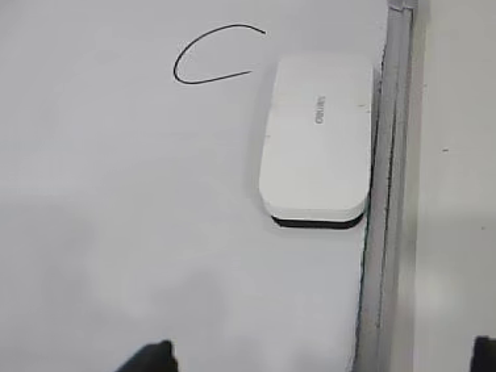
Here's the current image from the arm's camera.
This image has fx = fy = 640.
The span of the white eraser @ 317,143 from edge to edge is 2.6 inches.
